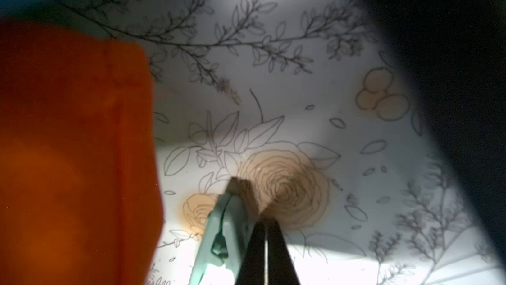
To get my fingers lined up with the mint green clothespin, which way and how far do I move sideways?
Left 0.015m
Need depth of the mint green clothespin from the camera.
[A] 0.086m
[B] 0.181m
[A] 0.086m
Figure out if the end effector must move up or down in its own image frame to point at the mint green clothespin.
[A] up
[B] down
[A] up
